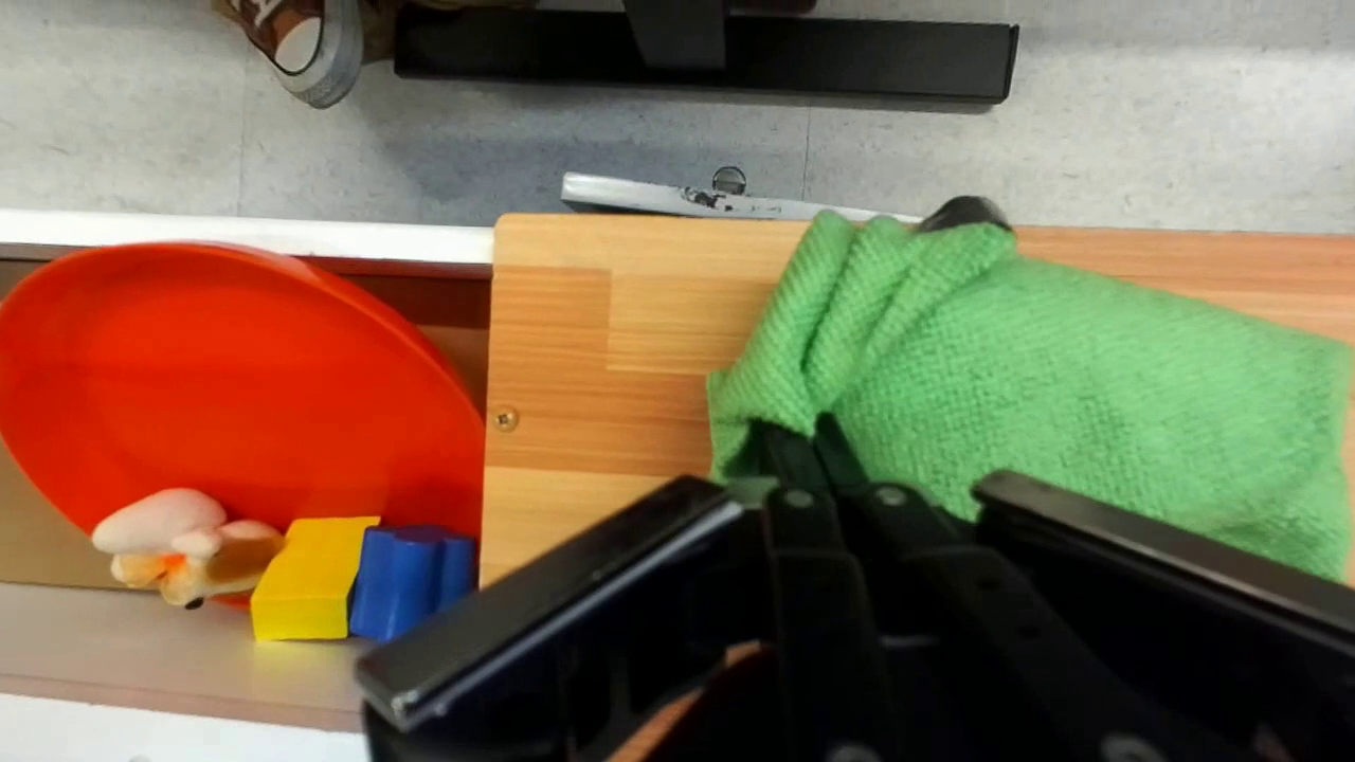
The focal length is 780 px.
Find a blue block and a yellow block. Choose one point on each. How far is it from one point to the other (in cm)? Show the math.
Blue block: at (416, 567), depth ≈ 29.3 cm
Yellow block: at (299, 601), depth ≈ 30.0 cm
Difference across the image ≈ 5.0 cm
Depth difference = 30.0 - 29.3 = 0.7 cm
Straight-line distance = √(difference across the image² + depth difference²) = √(5.0² + 0.7²) = 5.0 cm
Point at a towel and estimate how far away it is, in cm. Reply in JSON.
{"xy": [986, 358], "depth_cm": 17.1}
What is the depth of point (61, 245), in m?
0.278
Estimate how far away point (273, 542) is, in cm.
31.8
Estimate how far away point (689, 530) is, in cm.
11.6
